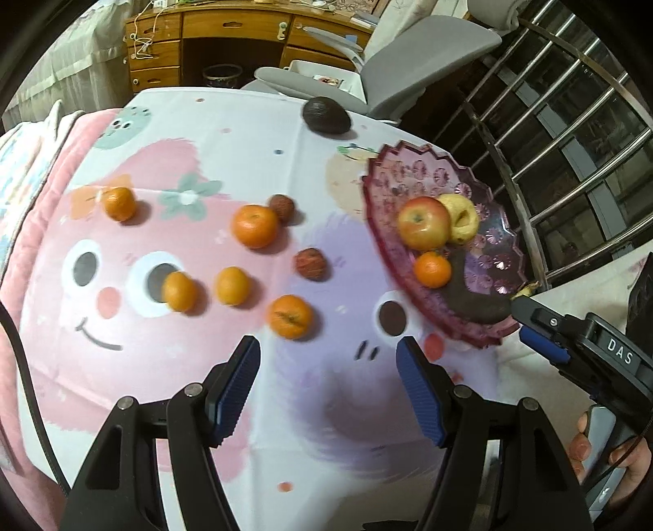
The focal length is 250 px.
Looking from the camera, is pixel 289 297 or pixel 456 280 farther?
pixel 456 280

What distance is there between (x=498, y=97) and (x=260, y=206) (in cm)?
67.2

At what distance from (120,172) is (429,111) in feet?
2.987

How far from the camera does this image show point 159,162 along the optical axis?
0.252 m

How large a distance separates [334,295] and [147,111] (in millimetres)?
432

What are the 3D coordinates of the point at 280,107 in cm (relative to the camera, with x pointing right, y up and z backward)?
(-7.5, 28.5, -34.8)

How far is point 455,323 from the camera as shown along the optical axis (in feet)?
0.741

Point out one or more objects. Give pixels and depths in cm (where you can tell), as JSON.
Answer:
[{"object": "orange", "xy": [291, 316], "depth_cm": 20.8}, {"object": "dark avocado", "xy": [325, 115], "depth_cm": 31.2}, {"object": "wooden desk", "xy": [229, 32]}, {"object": "metal railing", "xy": [578, 129]}, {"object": "grey office chair", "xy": [408, 53]}, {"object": "plate", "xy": [408, 172], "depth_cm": 30.8}]

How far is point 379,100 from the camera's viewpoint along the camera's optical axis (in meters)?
0.468

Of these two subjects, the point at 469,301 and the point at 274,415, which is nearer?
the point at 274,415

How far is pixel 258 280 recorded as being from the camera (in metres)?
0.243

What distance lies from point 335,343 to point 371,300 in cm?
6.4

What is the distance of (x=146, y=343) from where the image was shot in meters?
0.188

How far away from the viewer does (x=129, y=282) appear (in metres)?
0.200

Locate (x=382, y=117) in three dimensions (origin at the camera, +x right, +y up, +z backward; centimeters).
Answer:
(13.5, 38.2, -50.2)

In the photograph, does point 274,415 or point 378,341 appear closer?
point 274,415

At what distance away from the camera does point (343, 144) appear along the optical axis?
1.153ft

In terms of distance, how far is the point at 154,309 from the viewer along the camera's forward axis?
20.1 cm
